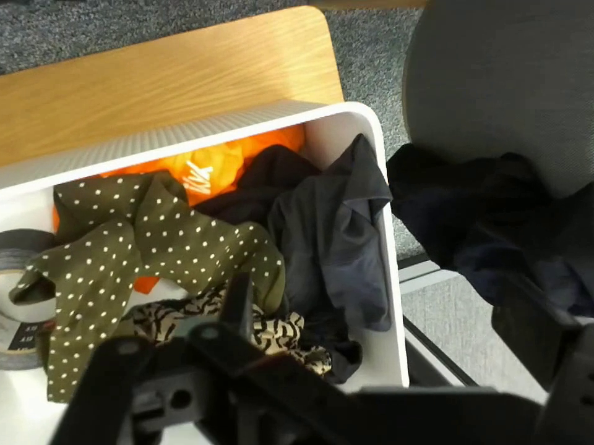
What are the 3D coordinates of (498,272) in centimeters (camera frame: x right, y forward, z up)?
(20.5, 46.7, -5.1)

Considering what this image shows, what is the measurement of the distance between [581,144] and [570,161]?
0.065 ft

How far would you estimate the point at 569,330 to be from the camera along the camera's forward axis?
0.124 m

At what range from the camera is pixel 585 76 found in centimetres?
42.8

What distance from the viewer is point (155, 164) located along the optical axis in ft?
1.252

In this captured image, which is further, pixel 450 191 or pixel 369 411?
pixel 450 191

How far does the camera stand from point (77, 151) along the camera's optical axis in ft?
1.203

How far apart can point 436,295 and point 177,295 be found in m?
1.196

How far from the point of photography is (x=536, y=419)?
78 mm

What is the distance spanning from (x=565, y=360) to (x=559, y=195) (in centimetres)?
43.8

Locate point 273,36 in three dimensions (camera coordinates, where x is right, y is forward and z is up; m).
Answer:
(-0.022, 0.418, 0.171)

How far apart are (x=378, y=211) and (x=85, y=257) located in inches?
8.83

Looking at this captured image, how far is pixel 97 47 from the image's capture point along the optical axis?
95.3 centimetres

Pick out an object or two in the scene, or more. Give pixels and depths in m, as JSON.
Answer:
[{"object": "grey chair", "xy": [504, 86], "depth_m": 0.521}, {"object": "white basket", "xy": [397, 322], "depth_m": 0.374}, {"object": "dark cloth", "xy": [331, 247], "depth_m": 0.362}, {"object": "black garment", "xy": [560, 235], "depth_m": 0.408}, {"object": "olive dotted garment", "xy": [195, 241], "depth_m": 0.380}]

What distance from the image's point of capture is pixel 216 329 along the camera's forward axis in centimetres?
11.5

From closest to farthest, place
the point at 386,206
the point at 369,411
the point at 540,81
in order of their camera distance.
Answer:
1. the point at 369,411
2. the point at 386,206
3. the point at 540,81

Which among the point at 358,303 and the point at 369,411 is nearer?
the point at 369,411

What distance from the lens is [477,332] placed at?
1567mm
